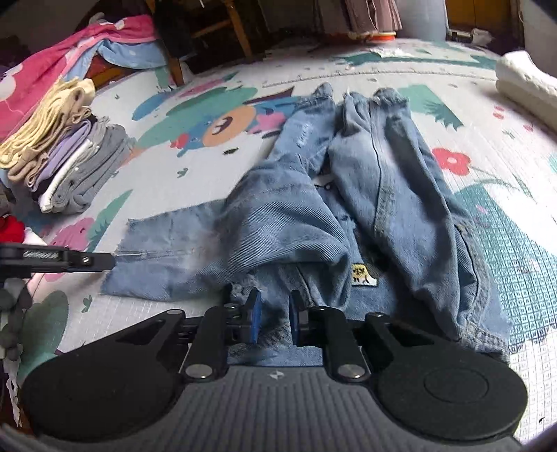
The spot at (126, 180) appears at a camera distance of 443 millimeters.
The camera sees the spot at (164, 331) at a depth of 71 millimeters.
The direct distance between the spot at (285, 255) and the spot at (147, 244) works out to 207 millimeters.
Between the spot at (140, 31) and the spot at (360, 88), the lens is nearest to the spot at (360, 88).
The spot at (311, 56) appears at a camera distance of 745 millimeters.
